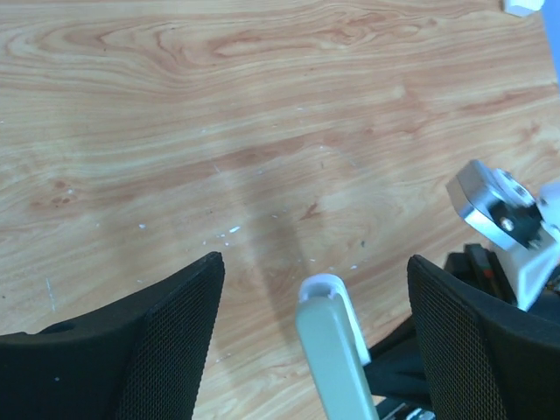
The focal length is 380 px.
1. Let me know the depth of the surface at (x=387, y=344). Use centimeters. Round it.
Looks like 25 centimeters.
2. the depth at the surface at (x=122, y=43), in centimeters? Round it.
Roughly 29 centimeters.
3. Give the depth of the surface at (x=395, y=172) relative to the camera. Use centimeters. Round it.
Around 40 centimeters.
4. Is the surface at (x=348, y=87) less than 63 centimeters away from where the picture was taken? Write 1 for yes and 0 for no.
1
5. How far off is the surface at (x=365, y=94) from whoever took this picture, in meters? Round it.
I'd say 0.39 meters.
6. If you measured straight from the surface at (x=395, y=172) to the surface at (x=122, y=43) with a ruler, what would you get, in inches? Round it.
roughly 11 inches
